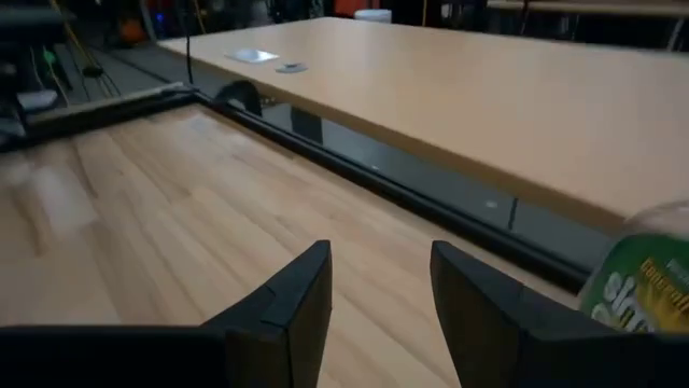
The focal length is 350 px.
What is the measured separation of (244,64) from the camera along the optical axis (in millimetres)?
826

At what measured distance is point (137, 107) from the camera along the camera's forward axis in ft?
2.206

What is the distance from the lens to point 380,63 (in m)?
0.795

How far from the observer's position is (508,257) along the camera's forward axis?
0.328 m

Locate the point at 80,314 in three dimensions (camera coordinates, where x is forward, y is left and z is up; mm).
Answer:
(287, 222, -99)

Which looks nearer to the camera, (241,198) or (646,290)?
(646,290)

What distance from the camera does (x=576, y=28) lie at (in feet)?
6.153

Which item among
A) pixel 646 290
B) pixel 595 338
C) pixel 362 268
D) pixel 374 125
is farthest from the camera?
pixel 374 125

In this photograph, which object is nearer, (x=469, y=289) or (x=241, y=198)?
(x=469, y=289)

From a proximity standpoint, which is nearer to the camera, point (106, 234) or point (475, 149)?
point (106, 234)

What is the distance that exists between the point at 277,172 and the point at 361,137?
0.514 feet

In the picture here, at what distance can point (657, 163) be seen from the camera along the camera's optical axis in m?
0.391

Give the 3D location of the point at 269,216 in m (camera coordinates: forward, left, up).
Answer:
(0.393, 0.086, -0.023)

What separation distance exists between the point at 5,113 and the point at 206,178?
45.0 cm

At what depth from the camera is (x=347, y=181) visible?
450 millimetres

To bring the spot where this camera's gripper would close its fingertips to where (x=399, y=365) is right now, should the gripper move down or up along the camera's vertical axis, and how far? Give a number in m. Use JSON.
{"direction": "down", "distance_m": 0.102}

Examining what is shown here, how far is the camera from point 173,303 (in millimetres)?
295

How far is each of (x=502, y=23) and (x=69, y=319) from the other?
2.671 meters

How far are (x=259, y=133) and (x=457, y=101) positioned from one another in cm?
33.1

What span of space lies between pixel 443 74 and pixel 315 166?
1.268 ft

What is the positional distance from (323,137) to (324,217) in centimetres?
21.0

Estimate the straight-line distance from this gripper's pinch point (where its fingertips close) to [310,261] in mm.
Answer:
28

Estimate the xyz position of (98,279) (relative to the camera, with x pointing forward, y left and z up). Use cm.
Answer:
(31.8, 22.9, -7.7)

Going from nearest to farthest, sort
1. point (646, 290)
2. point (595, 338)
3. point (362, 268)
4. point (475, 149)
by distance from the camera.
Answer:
point (595, 338)
point (646, 290)
point (362, 268)
point (475, 149)

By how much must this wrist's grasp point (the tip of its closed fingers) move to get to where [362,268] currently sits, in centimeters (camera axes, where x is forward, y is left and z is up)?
(21.5, -0.4, -4.9)

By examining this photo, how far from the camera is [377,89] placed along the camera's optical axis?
63.3 centimetres

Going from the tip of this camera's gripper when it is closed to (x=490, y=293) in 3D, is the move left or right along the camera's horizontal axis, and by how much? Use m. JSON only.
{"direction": "right", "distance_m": 0.019}
